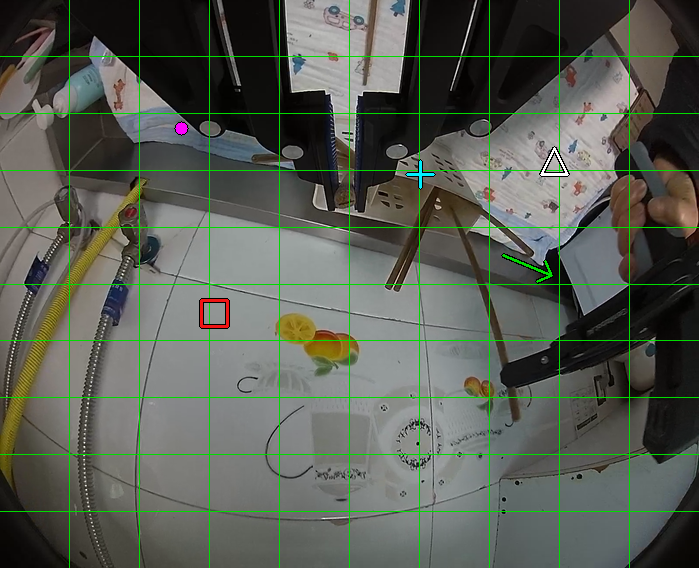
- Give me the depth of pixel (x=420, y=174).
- Roughly 27.4 cm.
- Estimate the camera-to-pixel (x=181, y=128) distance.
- Roughly 32.6 cm.
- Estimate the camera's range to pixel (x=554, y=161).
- Roughly 35.3 cm.
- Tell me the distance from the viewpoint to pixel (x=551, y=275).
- Roughly 56.3 cm.
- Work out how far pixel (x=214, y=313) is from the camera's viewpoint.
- Roughly 27.0 cm.
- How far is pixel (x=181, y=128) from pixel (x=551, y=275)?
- Roughly 87.1 cm.
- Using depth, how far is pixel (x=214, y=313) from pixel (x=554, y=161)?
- Roughly 58.2 cm.
